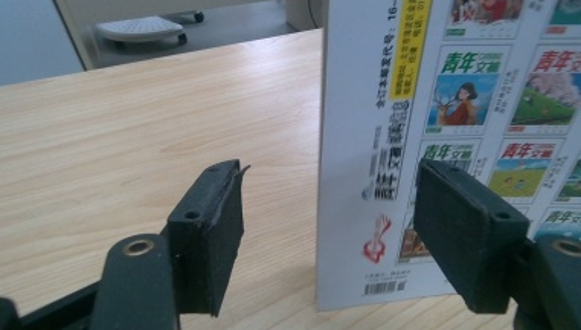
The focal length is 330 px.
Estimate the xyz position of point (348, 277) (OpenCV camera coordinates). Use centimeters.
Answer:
(2.9, 5.7, 16.7)

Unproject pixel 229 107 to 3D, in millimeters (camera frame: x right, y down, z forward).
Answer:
(-59, -56, 325)

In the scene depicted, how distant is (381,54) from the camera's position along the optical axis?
4.22 inches

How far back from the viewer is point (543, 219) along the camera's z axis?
0.145 m

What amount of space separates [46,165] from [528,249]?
0.310 metres

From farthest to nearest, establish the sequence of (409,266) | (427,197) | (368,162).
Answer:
(409,266)
(368,162)
(427,197)

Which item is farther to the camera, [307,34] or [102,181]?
[307,34]

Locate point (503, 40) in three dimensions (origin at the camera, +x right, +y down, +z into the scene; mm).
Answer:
(70, -41, 107)

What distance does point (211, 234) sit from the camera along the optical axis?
0.072 metres

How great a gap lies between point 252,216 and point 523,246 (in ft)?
0.579

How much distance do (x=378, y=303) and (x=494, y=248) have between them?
0.419 ft

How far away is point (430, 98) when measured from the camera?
11.7 cm

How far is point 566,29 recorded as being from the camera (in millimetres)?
105

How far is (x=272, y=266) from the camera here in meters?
0.199

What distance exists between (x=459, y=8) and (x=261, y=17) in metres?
2.134

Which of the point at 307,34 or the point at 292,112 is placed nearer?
the point at 292,112

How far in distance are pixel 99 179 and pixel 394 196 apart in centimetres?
21.8

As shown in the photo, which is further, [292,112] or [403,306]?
[292,112]

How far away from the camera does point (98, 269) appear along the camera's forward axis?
0.643ft

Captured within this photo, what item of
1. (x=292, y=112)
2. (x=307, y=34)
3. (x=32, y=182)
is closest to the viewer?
(x=32, y=182)

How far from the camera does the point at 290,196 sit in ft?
0.790

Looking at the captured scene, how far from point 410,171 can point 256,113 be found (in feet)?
0.678

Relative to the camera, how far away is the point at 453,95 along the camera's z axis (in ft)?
0.384
